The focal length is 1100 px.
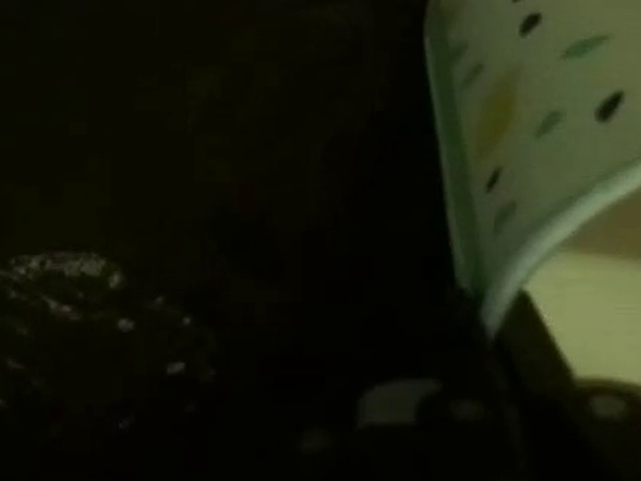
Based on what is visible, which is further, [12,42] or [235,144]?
[235,144]

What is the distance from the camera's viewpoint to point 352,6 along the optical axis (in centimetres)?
25.7

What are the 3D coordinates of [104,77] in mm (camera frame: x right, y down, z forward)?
(-50, -38, 253)

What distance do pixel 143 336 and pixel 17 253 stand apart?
0.042 meters

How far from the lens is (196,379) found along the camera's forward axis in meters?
0.308

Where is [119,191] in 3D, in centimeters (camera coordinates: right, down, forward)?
(-5.0, -1.2, 27.0)

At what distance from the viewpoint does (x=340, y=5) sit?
0.839ft

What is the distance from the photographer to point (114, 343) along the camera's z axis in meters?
0.295

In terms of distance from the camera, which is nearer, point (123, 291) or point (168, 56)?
point (168, 56)

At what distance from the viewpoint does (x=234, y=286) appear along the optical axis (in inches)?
11.53

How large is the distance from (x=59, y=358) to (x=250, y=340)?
52mm

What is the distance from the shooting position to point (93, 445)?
0.313 m

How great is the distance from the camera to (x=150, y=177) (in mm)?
270

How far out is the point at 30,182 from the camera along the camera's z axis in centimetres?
26.4

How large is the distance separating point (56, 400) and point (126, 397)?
0.019 meters

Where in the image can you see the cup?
(592, 24)

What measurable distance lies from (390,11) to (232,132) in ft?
0.157
